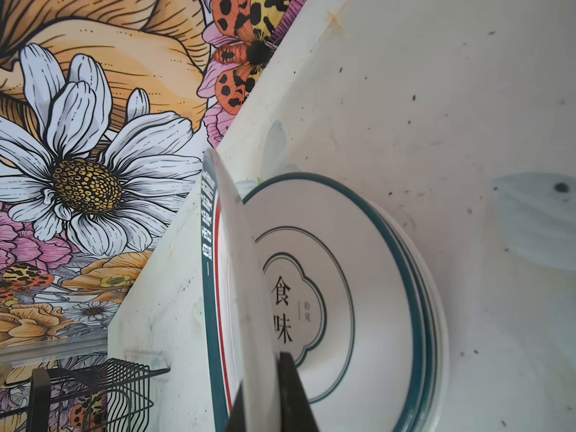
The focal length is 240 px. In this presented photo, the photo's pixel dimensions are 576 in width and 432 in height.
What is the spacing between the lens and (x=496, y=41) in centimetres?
13.8

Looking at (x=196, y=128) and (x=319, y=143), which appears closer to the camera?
(x=319, y=143)

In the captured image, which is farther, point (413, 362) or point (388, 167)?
point (388, 167)

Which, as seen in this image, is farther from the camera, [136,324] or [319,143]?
[136,324]

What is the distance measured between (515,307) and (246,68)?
0.304 metres

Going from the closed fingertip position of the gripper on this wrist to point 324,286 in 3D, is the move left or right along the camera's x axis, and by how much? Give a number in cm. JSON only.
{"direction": "right", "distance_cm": 3.1}

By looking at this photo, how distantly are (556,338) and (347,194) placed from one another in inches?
4.07

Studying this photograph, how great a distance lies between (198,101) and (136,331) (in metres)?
0.469

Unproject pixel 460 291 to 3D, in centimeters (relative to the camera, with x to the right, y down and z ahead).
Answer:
(8.9, 3.7, 13.1)

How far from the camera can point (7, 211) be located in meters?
0.295

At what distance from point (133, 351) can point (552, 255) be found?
64.5 centimetres

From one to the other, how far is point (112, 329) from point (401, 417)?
2.639ft

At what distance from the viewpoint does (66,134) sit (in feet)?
0.846

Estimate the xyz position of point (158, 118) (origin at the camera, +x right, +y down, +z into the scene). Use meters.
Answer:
(-0.158, -0.110, 0.287)

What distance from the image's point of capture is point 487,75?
13.8 cm

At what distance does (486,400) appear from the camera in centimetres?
11.8

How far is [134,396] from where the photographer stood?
452 millimetres

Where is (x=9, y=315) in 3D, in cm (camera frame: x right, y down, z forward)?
(-60.1, 19.8, 46.4)

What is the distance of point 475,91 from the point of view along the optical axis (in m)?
0.141

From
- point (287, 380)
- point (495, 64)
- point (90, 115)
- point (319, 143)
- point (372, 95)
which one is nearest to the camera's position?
point (287, 380)

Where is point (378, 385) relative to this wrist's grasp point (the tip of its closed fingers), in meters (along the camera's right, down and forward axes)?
(0.052, 0.022, 0.027)

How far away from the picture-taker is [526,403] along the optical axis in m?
0.110

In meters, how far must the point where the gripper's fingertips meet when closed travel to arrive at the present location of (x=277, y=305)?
0.093

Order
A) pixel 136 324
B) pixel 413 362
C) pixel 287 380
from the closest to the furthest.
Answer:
1. pixel 287 380
2. pixel 413 362
3. pixel 136 324

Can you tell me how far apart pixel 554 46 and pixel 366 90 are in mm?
89

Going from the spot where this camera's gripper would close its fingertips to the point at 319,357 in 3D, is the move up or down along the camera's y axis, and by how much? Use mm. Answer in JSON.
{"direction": "down", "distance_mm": 29}

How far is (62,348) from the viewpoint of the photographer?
63.6 centimetres
